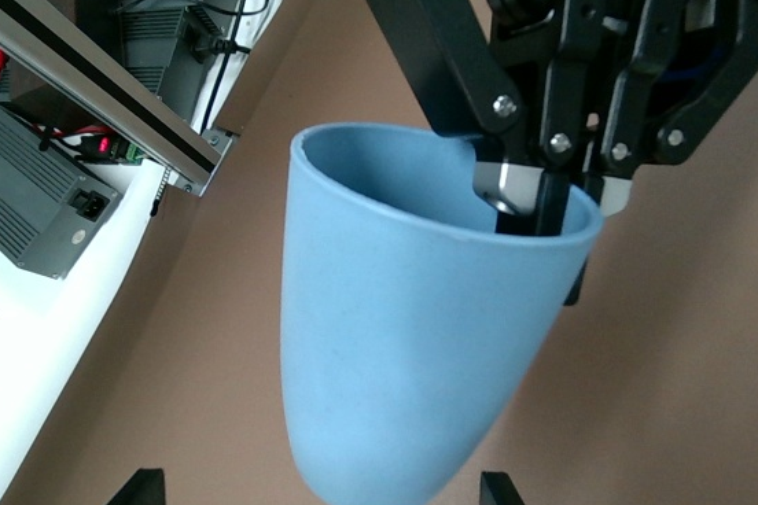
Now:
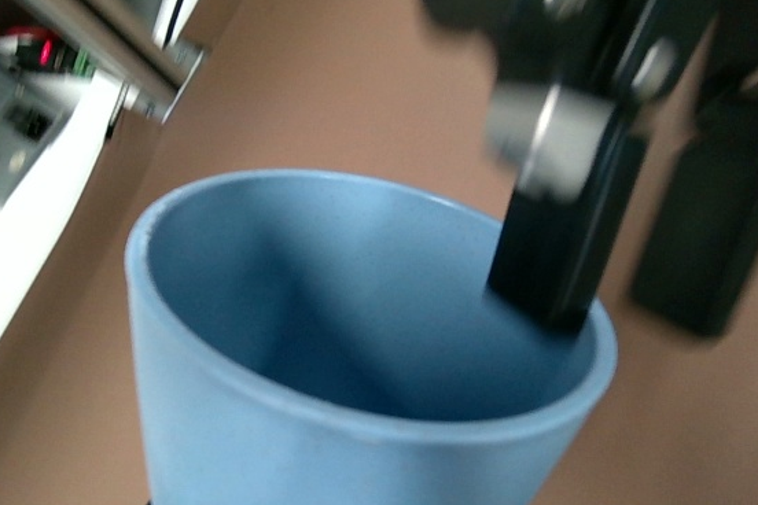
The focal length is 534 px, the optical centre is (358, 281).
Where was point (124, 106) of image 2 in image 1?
[167, 184]
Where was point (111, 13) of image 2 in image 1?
[156, 111]
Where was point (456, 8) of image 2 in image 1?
moved
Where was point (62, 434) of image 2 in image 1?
[114, 475]
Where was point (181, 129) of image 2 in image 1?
[216, 202]
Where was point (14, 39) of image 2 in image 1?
[78, 135]
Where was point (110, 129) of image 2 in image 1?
[155, 206]
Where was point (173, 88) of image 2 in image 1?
[208, 167]
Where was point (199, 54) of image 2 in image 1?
[230, 138]
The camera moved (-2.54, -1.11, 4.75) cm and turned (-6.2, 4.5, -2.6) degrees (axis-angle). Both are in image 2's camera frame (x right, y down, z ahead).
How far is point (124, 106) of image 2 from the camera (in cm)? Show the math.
In image 1: (167, 184)
Lens distortion: small
Without the rotation = (167, 184) rotated by (6.2, -4.5, 2.6) degrees = (118, 108)
Parallax in x = 118 − 124 = -6 px, too small to triangulate
Estimated depth ≈ 47.5 cm
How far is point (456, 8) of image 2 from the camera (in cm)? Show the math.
In image 1: it moved, so can't triangulate
Estimated depth ≈ 11.2 cm
